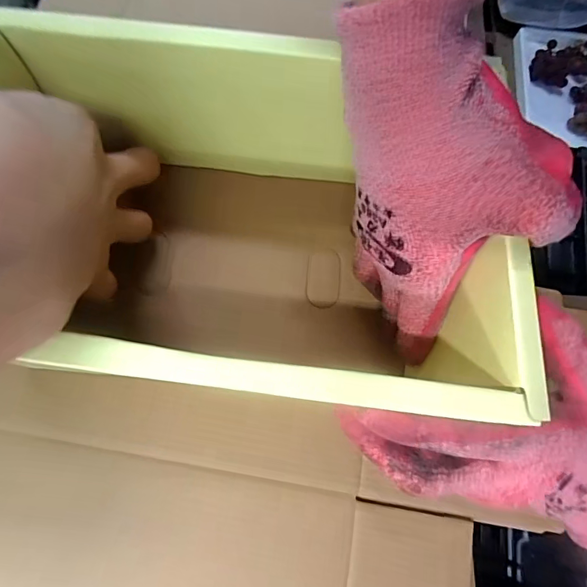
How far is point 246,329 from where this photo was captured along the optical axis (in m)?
0.24

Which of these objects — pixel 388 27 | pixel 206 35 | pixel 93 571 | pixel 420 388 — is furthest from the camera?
pixel 93 571

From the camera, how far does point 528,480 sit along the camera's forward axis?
0.17 metres

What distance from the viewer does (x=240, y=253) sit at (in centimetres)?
25.8

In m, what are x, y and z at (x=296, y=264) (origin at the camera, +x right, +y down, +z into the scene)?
(0.001, -0.019, 0.261)

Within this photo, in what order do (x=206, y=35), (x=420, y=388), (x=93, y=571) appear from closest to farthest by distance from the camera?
1. (x=420, y=388)
2. (x=206, y=35)
3. (x=93, y=571)

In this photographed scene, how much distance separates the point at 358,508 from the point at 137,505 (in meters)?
0.12

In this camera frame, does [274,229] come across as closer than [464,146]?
No

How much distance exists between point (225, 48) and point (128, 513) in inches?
9.26

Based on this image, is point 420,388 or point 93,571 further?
point 93,571

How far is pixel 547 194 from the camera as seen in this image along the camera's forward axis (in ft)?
0.43

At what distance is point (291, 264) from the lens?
0.26m

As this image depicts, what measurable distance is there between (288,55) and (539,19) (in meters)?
1.53

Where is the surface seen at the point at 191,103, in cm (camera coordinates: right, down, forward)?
(-5.1, -9.6, 20.0)

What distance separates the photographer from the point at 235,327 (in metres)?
0.24

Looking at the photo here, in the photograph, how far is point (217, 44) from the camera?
0.539 ft

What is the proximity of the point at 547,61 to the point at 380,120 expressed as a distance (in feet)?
5.05

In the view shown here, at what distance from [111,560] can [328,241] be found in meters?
0.21

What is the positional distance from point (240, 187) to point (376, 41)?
0.527 ft

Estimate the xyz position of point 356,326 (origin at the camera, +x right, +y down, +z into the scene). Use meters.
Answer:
(0.036, 0.018, 0.246)

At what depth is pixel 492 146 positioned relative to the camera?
5.02 inches

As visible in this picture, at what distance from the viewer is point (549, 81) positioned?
1.30 meters

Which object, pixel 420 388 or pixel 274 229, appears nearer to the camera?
pixel 420 388
